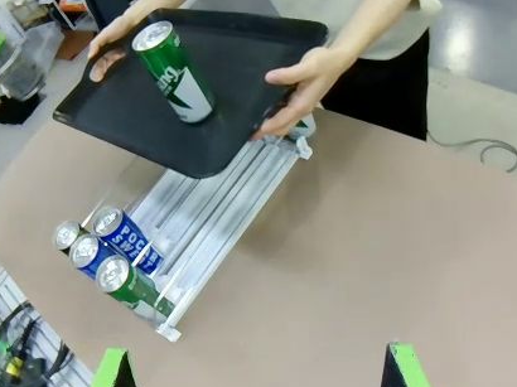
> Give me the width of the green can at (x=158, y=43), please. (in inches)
Edge to edge, the green can at (x=158, y=43) spans 1.9 in.
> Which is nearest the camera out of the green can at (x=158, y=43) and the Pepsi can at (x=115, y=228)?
Of the green can at (x=158, y=43) and the Pepsi can at (x=115, y=228), nearest the camera position is the green can.
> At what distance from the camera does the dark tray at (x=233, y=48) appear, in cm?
Looking through the camera, the dark tray at (x=233, y=48) is about 67.7 cm away.
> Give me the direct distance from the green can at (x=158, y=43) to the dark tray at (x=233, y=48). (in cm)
The direct distance between the green can at (x=158, y=43) and the dark tray at (x=233, y=48) works out to 19.4 cm.
